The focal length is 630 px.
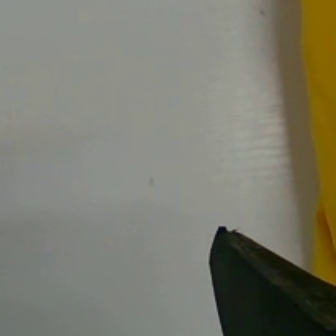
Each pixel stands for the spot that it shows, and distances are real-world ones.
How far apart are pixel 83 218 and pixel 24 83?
0.238 feet

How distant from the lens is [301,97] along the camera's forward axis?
299 mm

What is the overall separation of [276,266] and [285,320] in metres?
0.015

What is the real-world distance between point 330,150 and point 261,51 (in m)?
0.060

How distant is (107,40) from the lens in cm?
30.0

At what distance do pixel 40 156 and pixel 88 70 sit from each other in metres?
0.048

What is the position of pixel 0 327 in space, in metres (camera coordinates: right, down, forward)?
(-0.083, 0.079, 0.302)

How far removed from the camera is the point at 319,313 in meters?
0.098

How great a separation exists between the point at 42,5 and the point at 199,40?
0.256 ft

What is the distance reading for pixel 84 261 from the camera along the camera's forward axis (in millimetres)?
301

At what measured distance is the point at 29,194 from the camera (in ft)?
0.987

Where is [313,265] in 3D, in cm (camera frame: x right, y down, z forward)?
(6.4, 4.4, 29.9)

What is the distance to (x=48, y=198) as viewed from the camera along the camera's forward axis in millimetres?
301

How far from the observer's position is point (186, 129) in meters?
0.300

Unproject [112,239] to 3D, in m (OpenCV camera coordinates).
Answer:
(-0.027, 0.034, 0.301)

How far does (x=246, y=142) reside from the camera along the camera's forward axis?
30.0 centimetres

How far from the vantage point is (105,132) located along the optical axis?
0.985 feet
